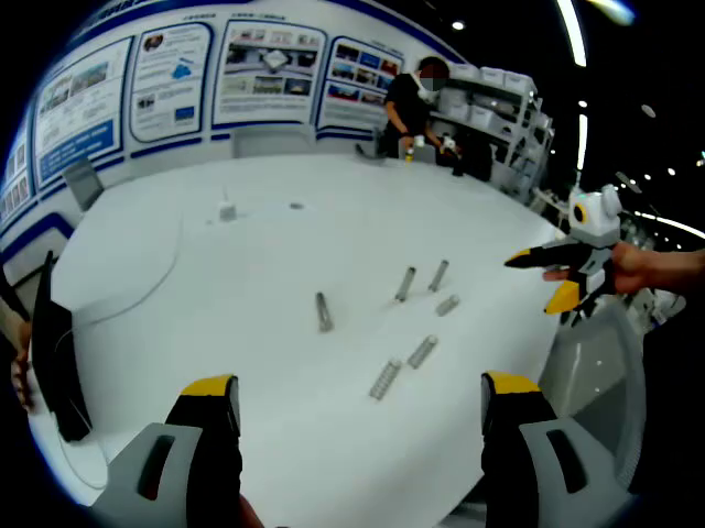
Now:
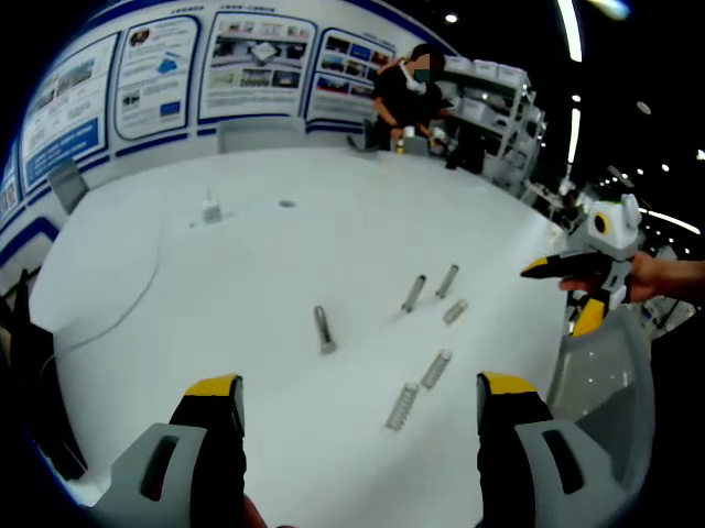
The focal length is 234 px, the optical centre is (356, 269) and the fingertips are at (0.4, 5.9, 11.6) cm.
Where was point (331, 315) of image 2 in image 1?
[330, 301]
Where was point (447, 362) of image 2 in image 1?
[433, 346]
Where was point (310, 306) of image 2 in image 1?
[311, 293]
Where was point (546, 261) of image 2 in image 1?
[529, 252]
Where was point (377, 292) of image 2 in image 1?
[373, 283]
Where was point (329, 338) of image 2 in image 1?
[328, 320]
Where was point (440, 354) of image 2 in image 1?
[426, 339]
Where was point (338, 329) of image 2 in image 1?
[336, 313]
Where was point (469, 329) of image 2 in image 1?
[459, 320]
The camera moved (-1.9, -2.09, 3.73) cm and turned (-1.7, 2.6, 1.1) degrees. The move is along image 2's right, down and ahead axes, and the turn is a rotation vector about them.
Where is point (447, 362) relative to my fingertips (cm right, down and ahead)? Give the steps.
In image 1: (433, 346)
Lens distortion: too large to triangulate
Estimated depth ≈ 24.4 cm
Right of the camera ≈ 10.7 cm
Down from the camera ≈ 10.9 cm
From the fingertips = (right, down, depth) - fingertips = (10.7, 10.9, 24.4) - (0.4, 5.9, 11.6) = (10.3, 5.0, 12.8) cm
Would closing now pinch that exact spot? no
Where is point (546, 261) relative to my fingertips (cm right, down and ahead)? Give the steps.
In image 1: (529, 252)
Lens distortion: too large to triangulate
Estimated depth ≈ 22.4 cm
Right of the camera ≈ 24.1 cm
Down from the camera ≈ -1.0 cm
From the fingertips = (right, down, depth) - fingertips = (24.1, -1.0, 22.4) - (0.4, 5.9, 11.6) = (23.7, -6.9, 10.8) cm
Would closing now pinch that exact spot? no
